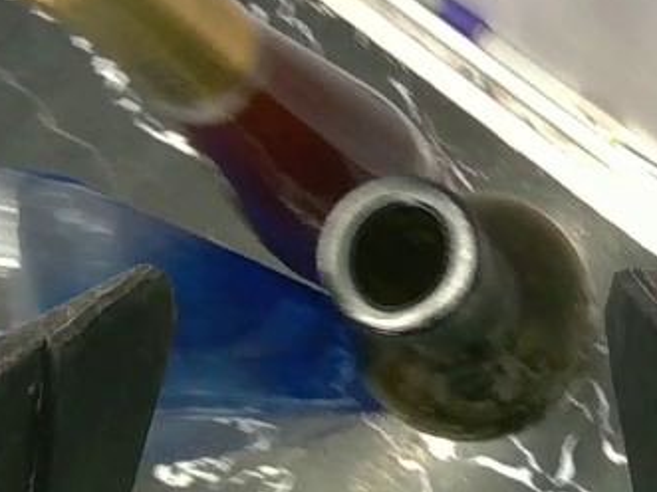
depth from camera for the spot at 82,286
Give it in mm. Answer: 204 mm
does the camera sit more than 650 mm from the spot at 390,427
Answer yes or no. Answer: No
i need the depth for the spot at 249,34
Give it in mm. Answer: 201 mm
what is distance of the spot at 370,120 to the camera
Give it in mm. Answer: 270 mm
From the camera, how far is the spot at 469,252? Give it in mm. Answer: 150 mm
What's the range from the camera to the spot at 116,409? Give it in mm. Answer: 131 mm
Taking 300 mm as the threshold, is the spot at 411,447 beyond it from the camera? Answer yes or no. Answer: Yes
